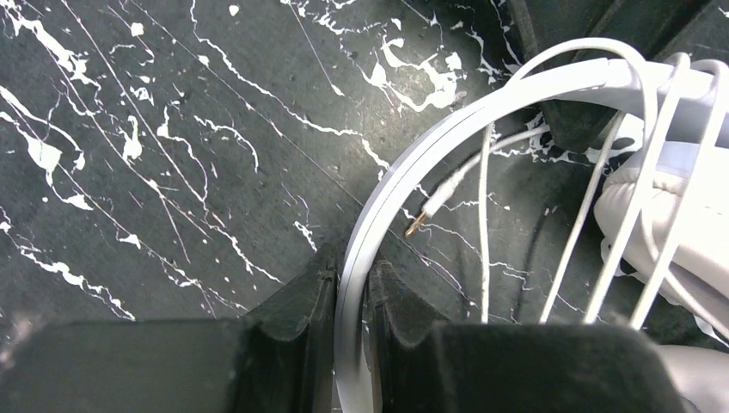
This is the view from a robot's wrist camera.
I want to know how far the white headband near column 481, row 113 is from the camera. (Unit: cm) 11 cm.
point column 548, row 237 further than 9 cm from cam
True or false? True.
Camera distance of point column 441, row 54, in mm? 165 mm.
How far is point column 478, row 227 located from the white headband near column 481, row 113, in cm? 8 cm.
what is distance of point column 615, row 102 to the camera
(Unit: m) 0.12 m.
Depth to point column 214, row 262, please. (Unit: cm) 19 cm.
